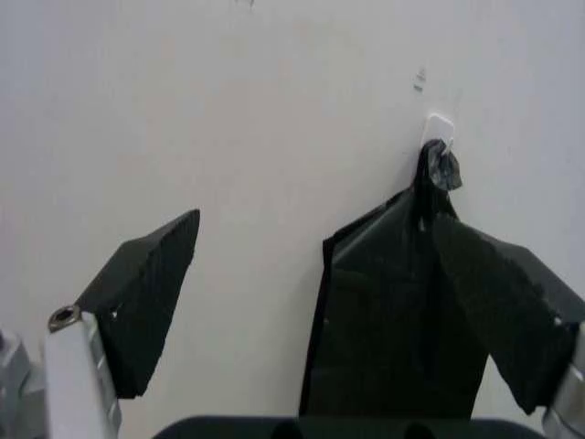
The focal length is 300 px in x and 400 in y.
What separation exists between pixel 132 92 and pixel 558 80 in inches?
26.89

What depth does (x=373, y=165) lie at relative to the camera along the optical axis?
18.42 inches

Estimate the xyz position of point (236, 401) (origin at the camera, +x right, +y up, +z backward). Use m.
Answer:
(-0.086, -0.218, -0.477)

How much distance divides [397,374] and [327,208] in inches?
9.52

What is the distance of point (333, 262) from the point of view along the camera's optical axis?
17.02 inches

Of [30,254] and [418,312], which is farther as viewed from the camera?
[418,312]

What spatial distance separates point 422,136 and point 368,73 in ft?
0.389

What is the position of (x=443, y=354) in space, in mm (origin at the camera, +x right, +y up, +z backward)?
(257, -166, -492)

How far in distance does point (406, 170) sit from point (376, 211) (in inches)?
2.87

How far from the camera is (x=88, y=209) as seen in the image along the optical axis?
15.68 inches

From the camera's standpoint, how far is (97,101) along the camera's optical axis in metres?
0.383

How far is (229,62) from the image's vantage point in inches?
16.07

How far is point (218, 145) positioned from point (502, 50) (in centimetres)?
47.1

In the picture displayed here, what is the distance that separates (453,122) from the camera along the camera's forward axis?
1.582 feet

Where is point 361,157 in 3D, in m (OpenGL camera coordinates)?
(0.112, 0.075, -0.462)

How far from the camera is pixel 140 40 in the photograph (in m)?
0.383

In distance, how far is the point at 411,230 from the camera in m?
0.468

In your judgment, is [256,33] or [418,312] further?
[418,312]

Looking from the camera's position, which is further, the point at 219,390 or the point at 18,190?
the point at 219,390

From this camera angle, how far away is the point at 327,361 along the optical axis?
45.3 centimetres

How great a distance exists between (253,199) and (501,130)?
428 millimetres
